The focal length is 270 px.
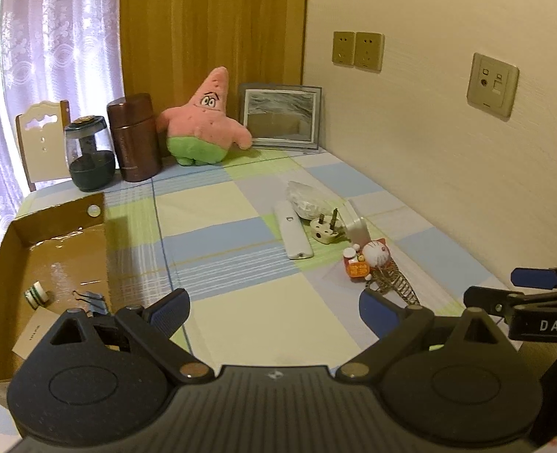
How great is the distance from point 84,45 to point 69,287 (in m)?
1.36

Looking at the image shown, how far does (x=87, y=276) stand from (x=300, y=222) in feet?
1.16

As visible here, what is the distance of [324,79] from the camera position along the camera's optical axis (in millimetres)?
650

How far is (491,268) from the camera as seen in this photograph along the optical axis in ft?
1.21

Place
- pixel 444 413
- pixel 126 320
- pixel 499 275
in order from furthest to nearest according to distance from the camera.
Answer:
pixel 499 275, pixel 126 320, pixel 444 413

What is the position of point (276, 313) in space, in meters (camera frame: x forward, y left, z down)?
(0.318, 0.002, 0.104)

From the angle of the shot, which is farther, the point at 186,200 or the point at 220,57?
the point at 220,57

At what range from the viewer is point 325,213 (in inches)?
17.45

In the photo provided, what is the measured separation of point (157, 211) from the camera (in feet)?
1.57

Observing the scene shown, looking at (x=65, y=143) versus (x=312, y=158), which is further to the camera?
(x=312, y=158)

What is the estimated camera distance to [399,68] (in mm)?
437

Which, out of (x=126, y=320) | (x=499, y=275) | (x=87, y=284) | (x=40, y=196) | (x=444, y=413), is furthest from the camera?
(x=40, y=196)

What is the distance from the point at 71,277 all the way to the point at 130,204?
213 mm

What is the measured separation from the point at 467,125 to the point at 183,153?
1.919ft

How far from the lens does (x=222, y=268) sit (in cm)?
37.7

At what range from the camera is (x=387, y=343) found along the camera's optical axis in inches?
2.80

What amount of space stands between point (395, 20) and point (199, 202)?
21.23 inches

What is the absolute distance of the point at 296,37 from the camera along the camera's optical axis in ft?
2.12

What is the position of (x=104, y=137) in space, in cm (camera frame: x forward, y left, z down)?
(51.2, 39.6, -20.3)

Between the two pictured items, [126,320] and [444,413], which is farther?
[126,320]

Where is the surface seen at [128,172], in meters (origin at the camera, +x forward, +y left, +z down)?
(0.560, 0.346, -0.125)

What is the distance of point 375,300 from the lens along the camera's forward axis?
118mm

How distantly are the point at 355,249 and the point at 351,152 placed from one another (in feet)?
1.20
